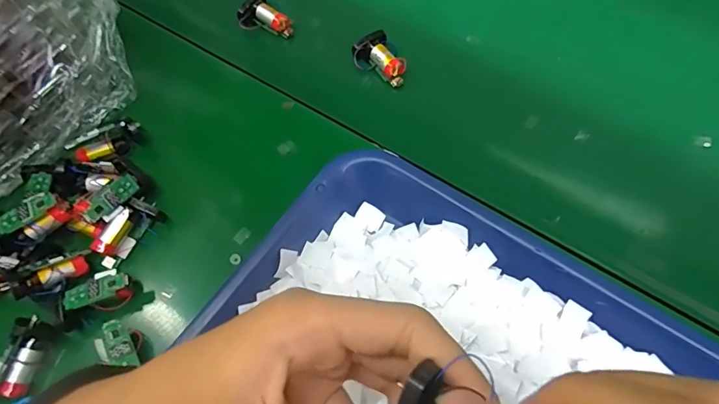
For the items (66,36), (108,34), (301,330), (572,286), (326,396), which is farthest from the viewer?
(108,34)

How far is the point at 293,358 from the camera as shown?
15.0 cm

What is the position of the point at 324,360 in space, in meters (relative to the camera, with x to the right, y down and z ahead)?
(-0.012, 0.053, 0.155)

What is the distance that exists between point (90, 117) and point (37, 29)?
0.091 m

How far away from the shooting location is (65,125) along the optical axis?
0.371 metres

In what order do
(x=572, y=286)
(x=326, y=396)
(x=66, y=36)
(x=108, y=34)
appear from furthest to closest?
(x=108, y=34)
(x=66, y=36)
(x=572, y=286)
(x=326, y=396)

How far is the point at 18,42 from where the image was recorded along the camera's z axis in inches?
11.83

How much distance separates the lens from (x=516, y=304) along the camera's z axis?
30.2 centimetres

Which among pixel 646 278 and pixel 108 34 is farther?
pixel 108 34

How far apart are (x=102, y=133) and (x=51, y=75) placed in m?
0.051

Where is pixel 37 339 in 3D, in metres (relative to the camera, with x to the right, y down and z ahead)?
(-0.209, 0.089, 0.301)

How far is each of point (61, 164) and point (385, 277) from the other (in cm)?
25.6

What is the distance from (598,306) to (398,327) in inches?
7.62

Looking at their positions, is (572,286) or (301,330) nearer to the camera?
(301,330)

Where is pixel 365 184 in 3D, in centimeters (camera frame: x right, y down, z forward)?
(0.4, -1.3, 33.9)

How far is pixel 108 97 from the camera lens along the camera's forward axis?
389 mm

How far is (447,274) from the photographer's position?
1.023 feet

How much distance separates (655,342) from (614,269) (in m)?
0.068

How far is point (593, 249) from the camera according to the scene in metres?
0.345

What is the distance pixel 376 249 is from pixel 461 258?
0.192 feet

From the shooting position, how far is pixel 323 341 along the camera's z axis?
0.498ft

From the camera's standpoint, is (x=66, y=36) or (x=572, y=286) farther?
(x=66, y=36)

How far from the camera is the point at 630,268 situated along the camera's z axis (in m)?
0.334
